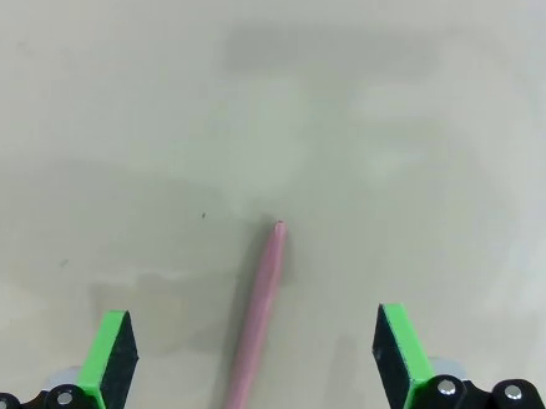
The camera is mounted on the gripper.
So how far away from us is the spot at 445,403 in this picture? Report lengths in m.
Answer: Roughly 0.092 m from the viewpoint.
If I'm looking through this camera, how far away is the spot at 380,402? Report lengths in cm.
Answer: Depth: 20.2 cm.
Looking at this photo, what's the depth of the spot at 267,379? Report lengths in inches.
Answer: Approximately 7.5 in.
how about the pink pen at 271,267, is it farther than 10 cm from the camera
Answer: yes
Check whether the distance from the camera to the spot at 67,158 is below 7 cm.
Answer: no
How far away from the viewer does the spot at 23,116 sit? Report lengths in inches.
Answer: It's about 6.0 in away.
